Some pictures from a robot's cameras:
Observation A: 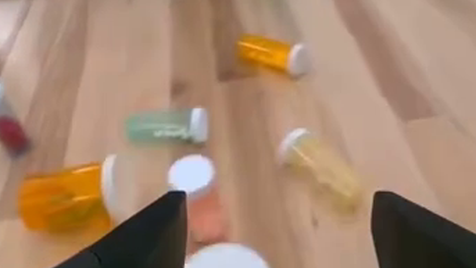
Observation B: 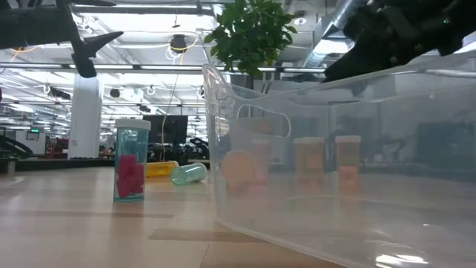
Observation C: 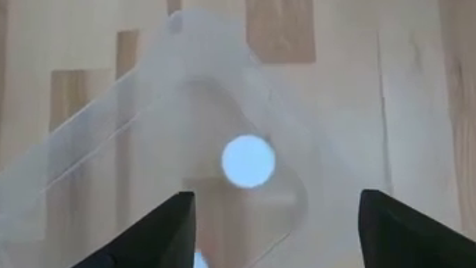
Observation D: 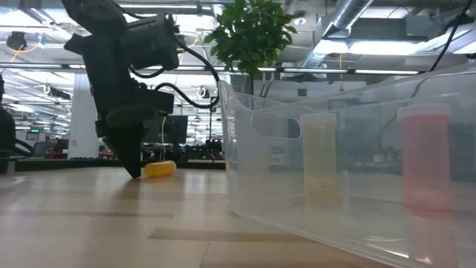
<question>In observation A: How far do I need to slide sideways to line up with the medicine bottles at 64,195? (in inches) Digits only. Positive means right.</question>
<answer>-4.8</answer>
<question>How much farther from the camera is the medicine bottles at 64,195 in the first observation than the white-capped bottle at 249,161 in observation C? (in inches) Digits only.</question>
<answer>2.9</answer>
